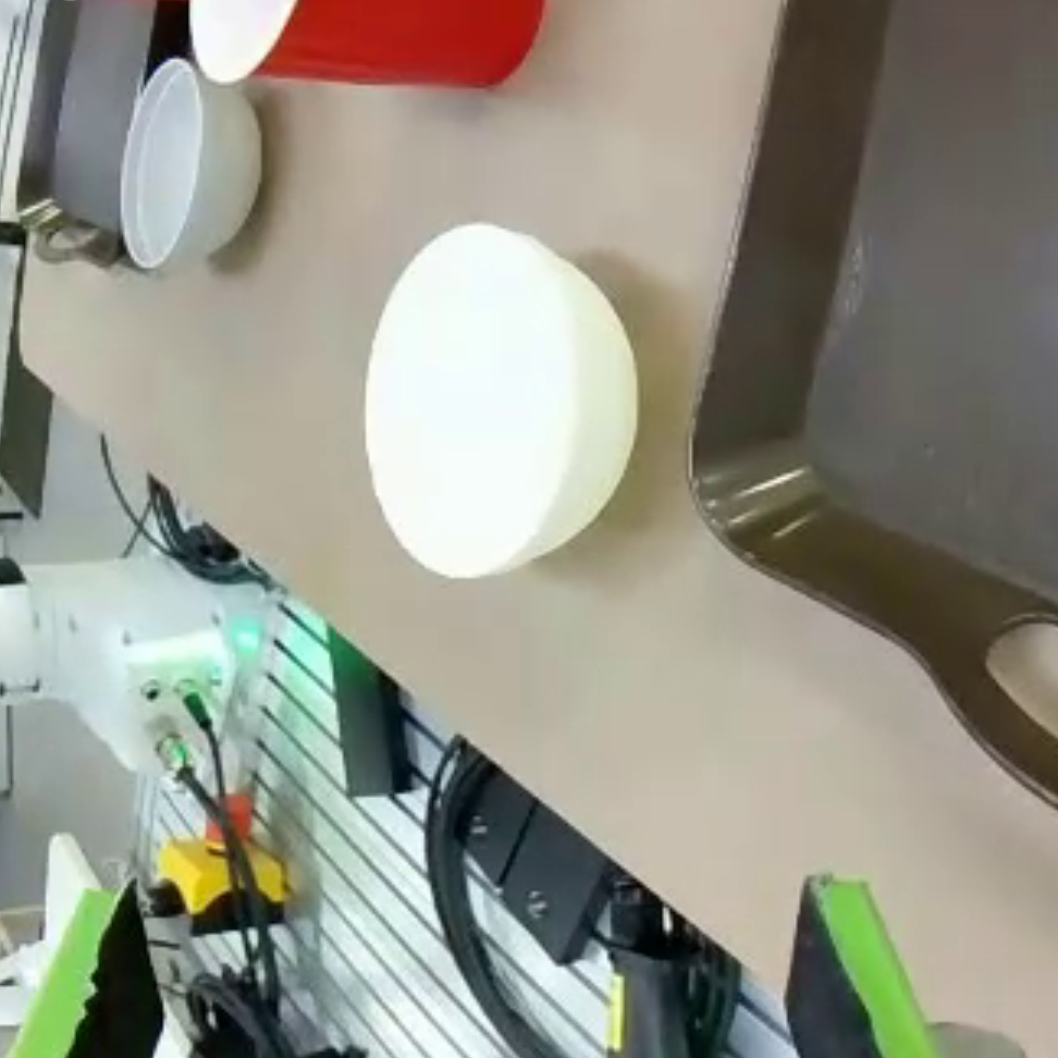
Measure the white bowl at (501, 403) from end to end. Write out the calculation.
Actual span ≈ 10.8 cm
Edges: (502, 226), (502, 573)
Apparent span = 573 − 226 = 347 px
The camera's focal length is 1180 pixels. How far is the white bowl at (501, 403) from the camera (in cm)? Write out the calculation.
Distance = focal length × actual span ÷ apparent span = 1180 × 10.8 ÷ 347 = 36.7 cm
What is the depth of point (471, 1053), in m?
0.72
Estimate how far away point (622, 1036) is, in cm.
54.0
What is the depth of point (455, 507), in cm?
38.1
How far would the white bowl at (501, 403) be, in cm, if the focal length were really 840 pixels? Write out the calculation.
Distance = focal length × actual span ÷ apparent span = 840 × 10.8 ÷ 347 = 26.1 cm
